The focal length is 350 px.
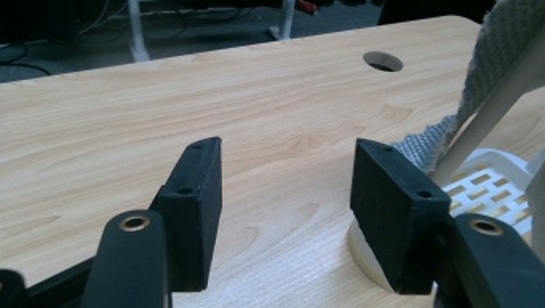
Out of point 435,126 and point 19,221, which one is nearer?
point 19,221

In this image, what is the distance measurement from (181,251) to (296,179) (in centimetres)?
20.0

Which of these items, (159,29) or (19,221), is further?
(159,29)

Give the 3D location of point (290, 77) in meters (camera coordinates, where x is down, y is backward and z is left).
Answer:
(-0.084, -0.379, -0.019)

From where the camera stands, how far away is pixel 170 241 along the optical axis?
0.241 ft

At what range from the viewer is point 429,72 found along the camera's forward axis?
426 mm

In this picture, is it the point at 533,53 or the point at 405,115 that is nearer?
the point at 533,53

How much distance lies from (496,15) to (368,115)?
0.781 feet

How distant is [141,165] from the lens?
0.26m

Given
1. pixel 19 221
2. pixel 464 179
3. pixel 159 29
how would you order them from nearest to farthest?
pixel 19 221
pixel 464 179
pixel 159 29

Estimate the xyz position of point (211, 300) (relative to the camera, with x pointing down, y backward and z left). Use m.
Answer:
(0.084, -0.197, 0.035)

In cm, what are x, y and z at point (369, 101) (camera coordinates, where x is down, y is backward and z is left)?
(-5.5, -36.4, -10.1)

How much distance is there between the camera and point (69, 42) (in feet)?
4.15

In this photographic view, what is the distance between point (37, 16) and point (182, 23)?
28.14 inches

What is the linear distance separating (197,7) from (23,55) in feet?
2.92

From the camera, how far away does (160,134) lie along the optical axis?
28.8 cm

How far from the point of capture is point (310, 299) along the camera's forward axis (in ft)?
0.67

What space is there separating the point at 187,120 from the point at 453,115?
0.863 feet

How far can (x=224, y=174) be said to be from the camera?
26.6cm

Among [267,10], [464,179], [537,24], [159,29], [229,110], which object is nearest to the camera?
[537,24]

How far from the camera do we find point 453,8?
134.2 cm

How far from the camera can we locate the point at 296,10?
218.2cm

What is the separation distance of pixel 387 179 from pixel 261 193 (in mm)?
178
